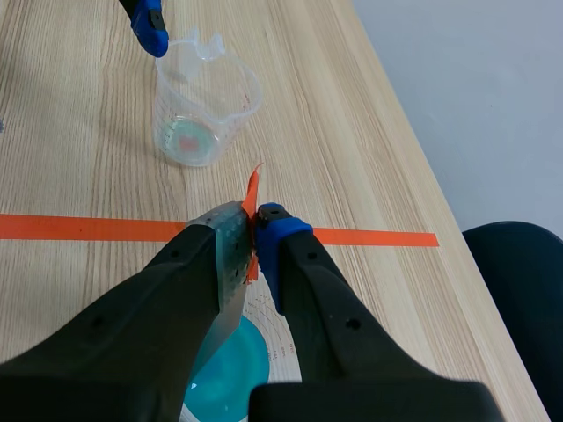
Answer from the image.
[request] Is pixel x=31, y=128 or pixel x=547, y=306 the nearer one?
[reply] Pixel x=31, y=128, it seems.
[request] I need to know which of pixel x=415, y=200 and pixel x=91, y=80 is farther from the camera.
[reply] Looks like pixel x=415, y=200.
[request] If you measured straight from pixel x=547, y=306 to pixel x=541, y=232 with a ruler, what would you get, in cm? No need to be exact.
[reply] Close to 10 cm.
